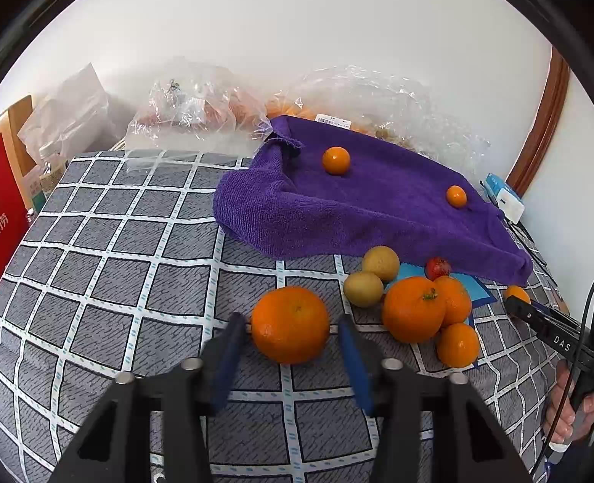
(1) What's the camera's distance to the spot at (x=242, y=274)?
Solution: roughly 5.5 inches
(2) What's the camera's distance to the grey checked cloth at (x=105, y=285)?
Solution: roughly 4.3 inches
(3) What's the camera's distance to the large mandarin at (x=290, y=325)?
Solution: roughly 3.8 inches
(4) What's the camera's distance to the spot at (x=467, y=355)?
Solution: roughly 4.2 inches
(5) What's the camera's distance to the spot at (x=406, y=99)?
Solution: roughly 14.4 inches
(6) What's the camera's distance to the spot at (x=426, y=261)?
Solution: roughly 7.1 inches
